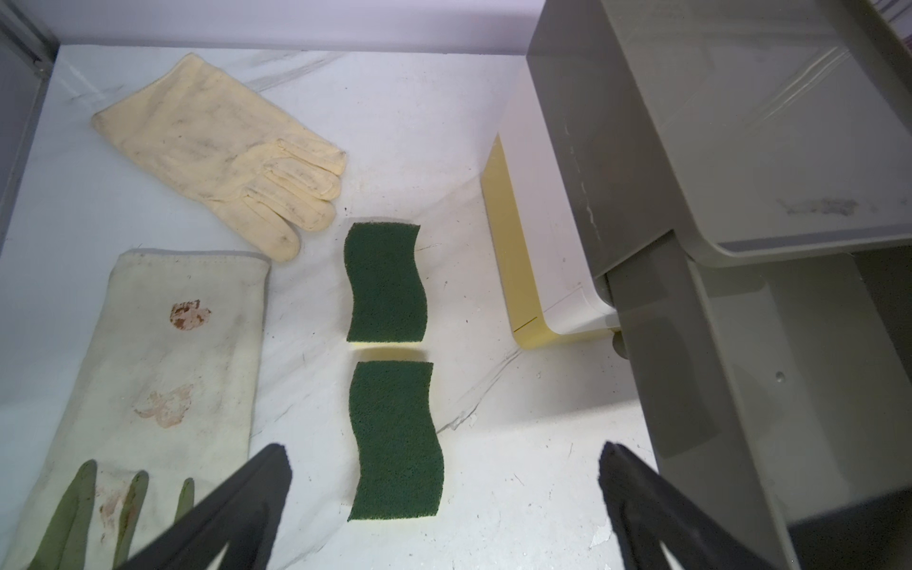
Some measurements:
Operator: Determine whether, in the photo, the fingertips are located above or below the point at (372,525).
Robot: above
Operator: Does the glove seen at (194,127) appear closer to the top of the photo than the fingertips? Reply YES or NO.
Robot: YES
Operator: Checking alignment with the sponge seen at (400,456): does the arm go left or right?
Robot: left
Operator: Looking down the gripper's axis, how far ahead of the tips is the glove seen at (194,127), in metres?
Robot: roughly 0.316 m
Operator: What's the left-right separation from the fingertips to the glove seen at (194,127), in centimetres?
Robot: 27.3 cm to the left
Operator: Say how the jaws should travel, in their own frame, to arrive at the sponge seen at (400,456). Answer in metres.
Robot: 0.039 m to the left, 0.148 m down, 0.109 m forward
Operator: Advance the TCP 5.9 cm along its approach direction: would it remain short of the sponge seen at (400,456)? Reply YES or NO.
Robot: YES
